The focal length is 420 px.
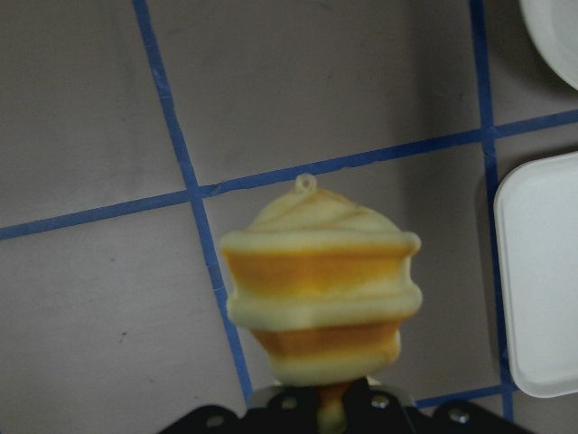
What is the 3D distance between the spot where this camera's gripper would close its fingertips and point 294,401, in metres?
0.047

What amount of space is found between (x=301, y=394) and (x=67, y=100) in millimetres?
303

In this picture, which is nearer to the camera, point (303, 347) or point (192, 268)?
point (303, 347)

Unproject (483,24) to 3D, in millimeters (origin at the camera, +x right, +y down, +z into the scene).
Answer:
(138, -138, 303)

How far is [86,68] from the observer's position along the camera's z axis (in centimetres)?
31.5

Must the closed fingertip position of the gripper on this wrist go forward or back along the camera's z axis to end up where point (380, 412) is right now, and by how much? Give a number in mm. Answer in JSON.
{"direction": "back", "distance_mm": 51}

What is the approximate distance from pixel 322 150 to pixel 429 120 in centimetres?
8.5

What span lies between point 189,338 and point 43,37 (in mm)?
270

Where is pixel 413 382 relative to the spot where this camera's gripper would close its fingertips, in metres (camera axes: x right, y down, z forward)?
(0.099, 0.097, 0.227)

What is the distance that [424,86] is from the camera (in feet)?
1.035

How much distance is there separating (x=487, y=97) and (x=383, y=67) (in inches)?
3.26

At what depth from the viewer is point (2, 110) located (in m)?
0.325

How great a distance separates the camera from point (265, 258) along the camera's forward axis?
103 millimetres

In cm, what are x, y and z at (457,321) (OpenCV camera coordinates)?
(14.4, 9.5, 36.9)

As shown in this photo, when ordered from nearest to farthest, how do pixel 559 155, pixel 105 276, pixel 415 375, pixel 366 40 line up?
pixel 366 40 → pixel 559 155 → pixel 105 276 → pixel 415 375

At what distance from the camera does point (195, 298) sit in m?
0.367

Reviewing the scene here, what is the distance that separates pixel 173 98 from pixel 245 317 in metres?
0.255

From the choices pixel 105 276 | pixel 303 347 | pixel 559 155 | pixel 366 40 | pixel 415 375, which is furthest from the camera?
pixel 415 375

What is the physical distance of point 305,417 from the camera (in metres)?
0.108

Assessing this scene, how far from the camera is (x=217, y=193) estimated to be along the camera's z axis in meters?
0.340

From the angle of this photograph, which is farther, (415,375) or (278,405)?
(415,375)

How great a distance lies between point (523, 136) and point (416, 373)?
22.6 cm

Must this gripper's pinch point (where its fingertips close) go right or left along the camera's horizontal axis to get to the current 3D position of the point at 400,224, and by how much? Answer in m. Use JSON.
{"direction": "right", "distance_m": 0.077}

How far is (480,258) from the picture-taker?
352mm

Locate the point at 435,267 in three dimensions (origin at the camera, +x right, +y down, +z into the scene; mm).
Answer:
(120, 45, 355)

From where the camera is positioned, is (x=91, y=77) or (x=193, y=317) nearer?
(x=91, y=77)

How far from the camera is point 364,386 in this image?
124mm
